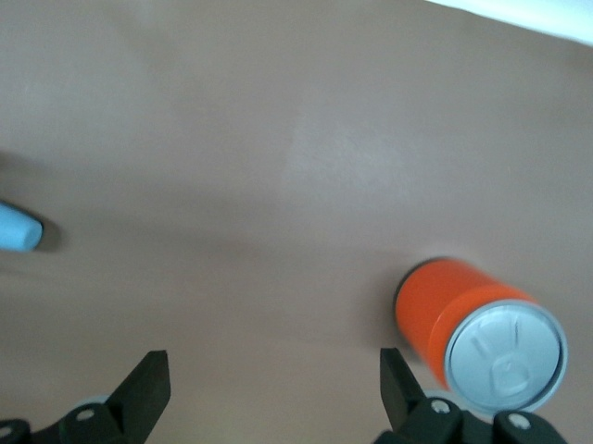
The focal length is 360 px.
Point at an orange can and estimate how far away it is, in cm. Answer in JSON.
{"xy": [485, 337], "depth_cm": 46.3}
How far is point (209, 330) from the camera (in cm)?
67.4
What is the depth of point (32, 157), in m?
0.617
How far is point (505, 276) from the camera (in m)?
0.664
